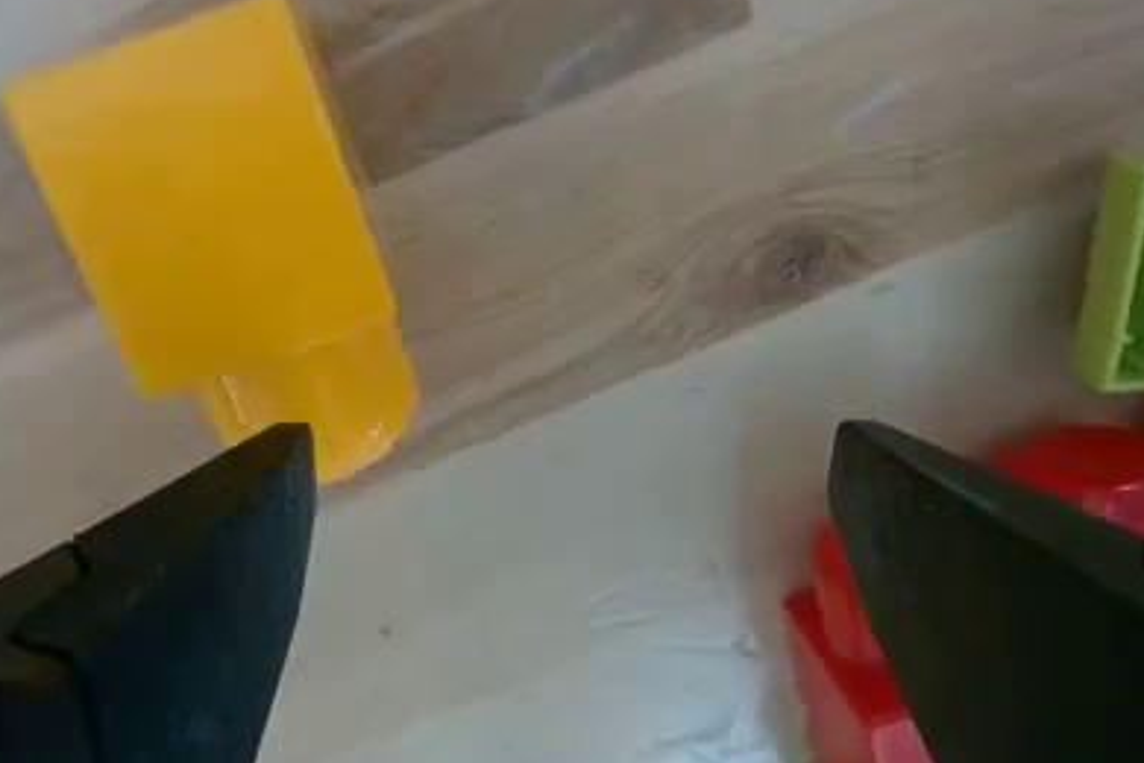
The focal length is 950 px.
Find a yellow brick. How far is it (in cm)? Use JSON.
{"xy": [203, 206], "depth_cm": 10.1}
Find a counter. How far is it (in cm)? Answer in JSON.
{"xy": [790, 89], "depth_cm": 13.8}
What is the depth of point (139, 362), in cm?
10.7
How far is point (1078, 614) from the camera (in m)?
0.069
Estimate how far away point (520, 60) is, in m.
0.132
